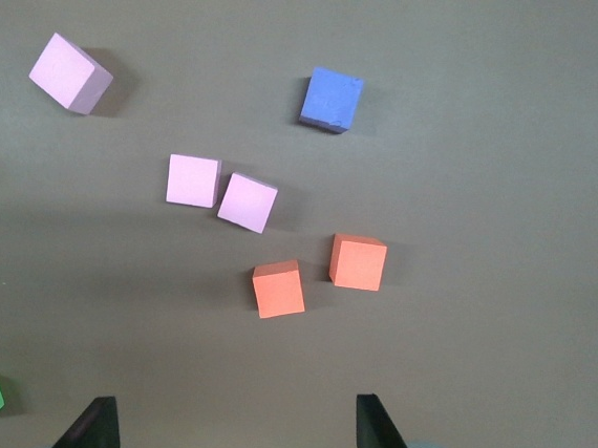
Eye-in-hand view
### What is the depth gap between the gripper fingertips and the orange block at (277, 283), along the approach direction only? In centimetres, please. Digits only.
37.5

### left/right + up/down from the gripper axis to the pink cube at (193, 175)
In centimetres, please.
7.4 to the left / 11.6 up

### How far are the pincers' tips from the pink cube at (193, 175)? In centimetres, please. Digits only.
38.6

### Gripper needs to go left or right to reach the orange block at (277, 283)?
right

